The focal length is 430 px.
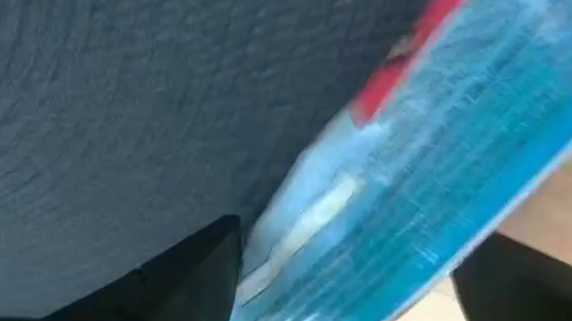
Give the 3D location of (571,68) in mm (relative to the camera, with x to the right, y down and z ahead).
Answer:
(45, -15, 66)

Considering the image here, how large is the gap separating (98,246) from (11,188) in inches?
1.18

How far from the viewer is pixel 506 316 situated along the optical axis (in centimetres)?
7.9

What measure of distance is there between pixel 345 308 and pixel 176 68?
0.065 meters

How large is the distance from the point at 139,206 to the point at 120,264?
25 mm

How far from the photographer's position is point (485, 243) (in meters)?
0.087

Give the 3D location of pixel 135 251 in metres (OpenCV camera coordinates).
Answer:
(-0.044, 0.027, 0.129)

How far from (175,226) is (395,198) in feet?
0.215

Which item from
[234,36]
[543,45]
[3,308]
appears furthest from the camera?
[3,308]

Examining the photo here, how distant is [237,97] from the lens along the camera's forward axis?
99 millimetres

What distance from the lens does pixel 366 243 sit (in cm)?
8.7

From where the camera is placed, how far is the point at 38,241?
136 mm

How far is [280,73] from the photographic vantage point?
94mm

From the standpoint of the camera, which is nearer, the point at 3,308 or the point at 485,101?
the point at 485,101

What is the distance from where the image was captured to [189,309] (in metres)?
0.072

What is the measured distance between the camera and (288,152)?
102 millimetres

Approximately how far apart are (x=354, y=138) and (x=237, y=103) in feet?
0.098

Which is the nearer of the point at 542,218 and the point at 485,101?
the point at 485,101

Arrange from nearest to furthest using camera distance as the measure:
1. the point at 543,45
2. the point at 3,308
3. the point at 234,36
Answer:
1. the point at 543,45
2. the point at 234,36
3. the point at 3,308

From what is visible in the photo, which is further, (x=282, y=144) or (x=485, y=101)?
(x=282, y=144)

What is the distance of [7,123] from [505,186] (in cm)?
12.2

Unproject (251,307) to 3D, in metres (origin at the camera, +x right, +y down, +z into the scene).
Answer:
(-0.008, 0.035, 0.104)

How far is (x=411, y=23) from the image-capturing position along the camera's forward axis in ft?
0.272
